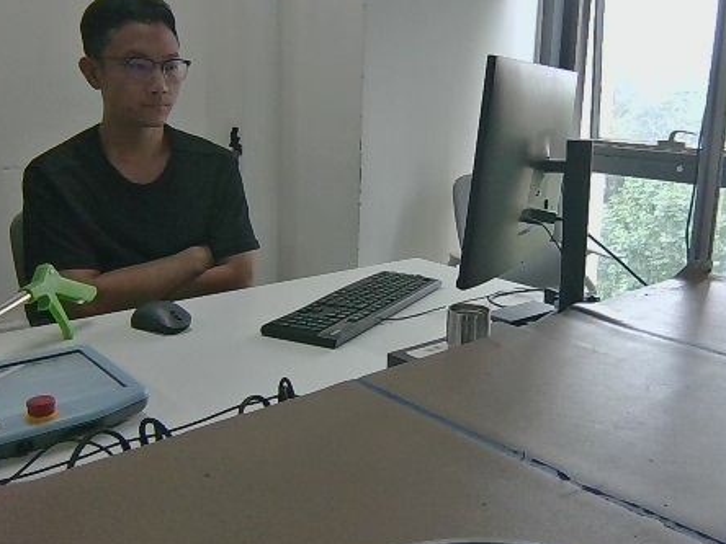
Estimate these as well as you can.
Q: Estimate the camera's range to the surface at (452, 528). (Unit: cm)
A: roughly 53.7 centimeters
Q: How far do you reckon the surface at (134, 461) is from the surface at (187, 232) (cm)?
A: roughly 108.9 centimeters
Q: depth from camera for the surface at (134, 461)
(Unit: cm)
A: roughly 63.1 centimeters
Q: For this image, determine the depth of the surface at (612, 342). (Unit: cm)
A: roughly 94.7 centimeters
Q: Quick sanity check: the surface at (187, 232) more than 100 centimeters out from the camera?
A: yes
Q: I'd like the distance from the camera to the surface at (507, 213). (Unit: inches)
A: roughly 44.5 inches
